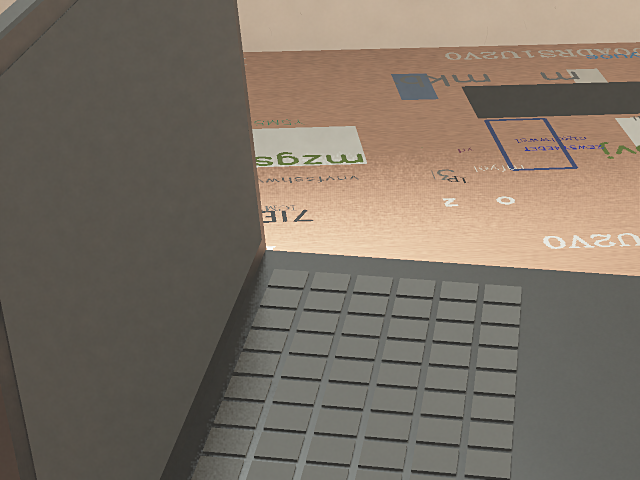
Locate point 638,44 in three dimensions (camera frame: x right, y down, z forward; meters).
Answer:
(0.215, -0.132, 1.014)

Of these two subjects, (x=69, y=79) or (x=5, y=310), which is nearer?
(x=5, y=310)

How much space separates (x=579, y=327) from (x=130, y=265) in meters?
0.23

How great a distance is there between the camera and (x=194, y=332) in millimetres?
568

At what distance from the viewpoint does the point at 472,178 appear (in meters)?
0.81

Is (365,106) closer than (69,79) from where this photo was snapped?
No

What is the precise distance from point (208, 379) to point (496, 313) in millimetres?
132

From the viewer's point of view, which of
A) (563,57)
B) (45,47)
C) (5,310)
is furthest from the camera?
(563,57)

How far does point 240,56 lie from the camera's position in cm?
65.6

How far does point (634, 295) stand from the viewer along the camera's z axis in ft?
2.17

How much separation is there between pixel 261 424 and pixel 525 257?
0.21 meters

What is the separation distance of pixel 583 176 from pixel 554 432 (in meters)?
0.28

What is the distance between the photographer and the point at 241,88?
2.148 feet

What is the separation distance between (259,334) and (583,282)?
15.1 centimetres

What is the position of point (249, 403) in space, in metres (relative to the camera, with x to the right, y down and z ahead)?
(-0.027, 0.063, 0.576)

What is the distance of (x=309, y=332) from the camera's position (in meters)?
0.63

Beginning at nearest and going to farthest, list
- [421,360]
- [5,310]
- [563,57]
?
[5,310]
[421,360]
[563,57]

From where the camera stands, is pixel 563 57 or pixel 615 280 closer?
pixel 615 280

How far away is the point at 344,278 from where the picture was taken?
0.67m

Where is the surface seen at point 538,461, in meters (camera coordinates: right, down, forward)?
(0.079, 0.080, 0.543)

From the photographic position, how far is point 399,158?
2.728 feet

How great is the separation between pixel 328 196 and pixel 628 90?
0.25m

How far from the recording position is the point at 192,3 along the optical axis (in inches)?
22.63
